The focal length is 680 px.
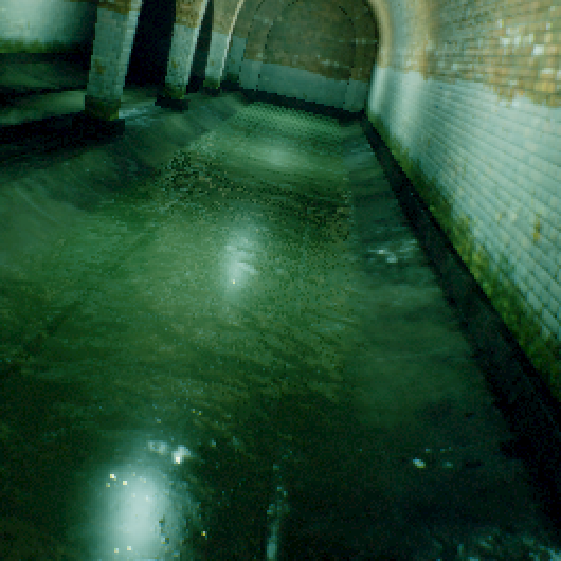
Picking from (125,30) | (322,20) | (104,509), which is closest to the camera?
(104,509)

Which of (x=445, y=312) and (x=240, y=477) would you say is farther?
(x=445, y=312)

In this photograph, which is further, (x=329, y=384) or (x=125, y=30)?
(x=125, y=30)

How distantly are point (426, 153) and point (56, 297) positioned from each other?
19.9 ft

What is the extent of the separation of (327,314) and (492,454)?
91.1 inches

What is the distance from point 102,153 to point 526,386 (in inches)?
251

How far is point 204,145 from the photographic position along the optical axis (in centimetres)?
1277

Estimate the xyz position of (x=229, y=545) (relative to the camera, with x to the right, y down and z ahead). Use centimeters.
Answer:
(-25, 120, 346)

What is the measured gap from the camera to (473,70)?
745 cm

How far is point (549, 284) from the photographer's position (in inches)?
174

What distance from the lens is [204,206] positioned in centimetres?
910

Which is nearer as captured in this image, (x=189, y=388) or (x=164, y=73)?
(x=189, y=388)

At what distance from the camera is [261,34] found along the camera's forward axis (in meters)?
22.9

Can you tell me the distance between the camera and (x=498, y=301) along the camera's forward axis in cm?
534

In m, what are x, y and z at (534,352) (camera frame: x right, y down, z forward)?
(1.57, 0.40, 4.49)

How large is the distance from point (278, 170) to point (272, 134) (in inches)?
200

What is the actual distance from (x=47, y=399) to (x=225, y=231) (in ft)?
14.2

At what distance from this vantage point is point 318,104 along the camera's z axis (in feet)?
78.5

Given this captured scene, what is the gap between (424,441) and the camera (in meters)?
4.24

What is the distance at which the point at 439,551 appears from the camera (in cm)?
341

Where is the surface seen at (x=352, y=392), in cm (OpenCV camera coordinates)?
(47, 70, 480)

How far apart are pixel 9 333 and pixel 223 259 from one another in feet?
10.1

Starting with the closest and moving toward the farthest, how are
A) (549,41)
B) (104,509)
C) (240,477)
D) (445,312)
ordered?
(104,509), (240,477), (549,41), (445,312)
